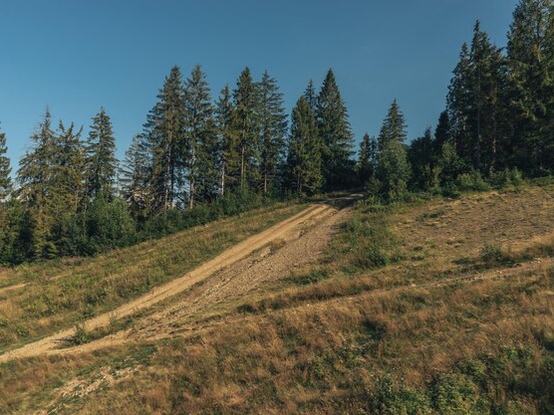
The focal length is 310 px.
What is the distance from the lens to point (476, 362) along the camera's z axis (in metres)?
6.64

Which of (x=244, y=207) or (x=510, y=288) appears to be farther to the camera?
(x=244, y=207)

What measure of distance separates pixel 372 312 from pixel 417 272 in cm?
551

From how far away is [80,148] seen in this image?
163ft

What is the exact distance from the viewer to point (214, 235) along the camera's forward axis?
1195 inches

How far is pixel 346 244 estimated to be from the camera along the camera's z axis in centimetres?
2263

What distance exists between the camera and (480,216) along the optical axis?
23.7 meters

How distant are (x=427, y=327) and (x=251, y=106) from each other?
46643mm

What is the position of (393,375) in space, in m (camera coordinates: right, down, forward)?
(2.52, 3.67, 6.94)

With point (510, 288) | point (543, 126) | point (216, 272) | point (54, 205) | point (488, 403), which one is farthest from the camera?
point (54, 205)

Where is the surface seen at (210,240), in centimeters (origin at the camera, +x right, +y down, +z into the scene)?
(-621, 306, 2908)

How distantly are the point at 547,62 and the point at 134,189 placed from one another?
5764 cm

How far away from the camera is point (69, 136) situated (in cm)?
4874

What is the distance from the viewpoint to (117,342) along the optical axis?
14.0m

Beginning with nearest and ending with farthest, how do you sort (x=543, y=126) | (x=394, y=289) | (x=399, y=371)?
(x=399, y=371) → (x=394, y=289) → (x=543, y=126)

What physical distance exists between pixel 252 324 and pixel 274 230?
59.4 ft

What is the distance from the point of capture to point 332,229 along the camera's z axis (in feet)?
89.6

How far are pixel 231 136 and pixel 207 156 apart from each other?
15.2ft

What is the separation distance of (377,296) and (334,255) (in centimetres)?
867

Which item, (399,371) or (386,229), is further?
(386,229)

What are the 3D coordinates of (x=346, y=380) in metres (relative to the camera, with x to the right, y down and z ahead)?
(1.63, 4.11, 7.52)

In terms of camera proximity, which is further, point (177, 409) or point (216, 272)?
point (216, 272)

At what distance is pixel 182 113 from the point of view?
4599 cm
